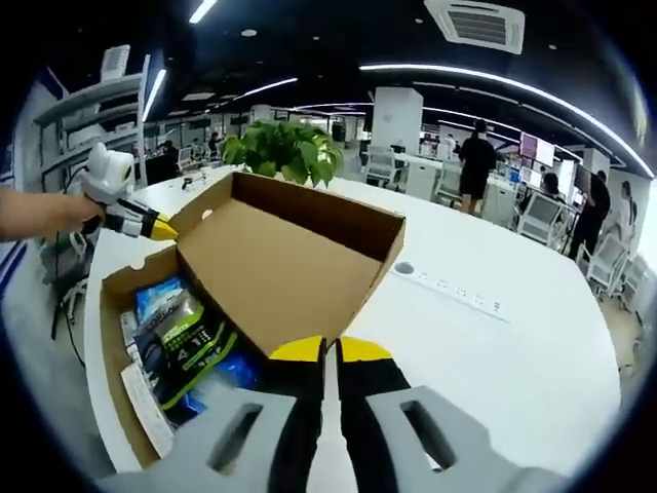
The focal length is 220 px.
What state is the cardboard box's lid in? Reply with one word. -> Open
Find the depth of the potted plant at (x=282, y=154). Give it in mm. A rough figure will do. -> 560 millimetres.
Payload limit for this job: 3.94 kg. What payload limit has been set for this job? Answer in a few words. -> 3.94 kg
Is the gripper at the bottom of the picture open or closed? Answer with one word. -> Closed
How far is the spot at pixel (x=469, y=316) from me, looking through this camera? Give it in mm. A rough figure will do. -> 294 millimetres.
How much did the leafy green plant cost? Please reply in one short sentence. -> I can't tell the plant's price from the photo.
